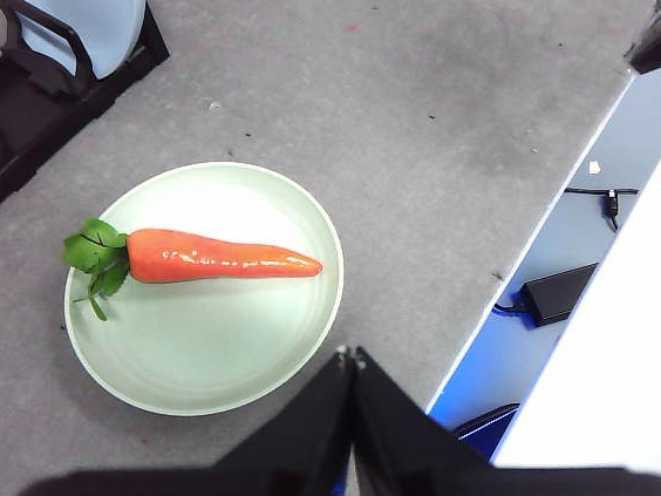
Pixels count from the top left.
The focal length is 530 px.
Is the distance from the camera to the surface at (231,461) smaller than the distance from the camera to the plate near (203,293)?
Yes.
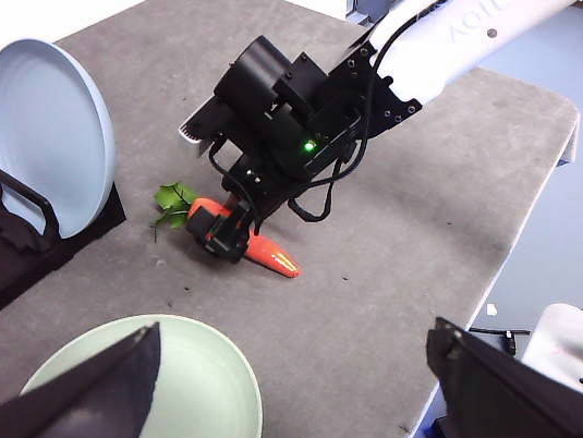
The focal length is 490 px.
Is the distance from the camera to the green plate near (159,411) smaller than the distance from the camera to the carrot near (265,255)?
Yes.
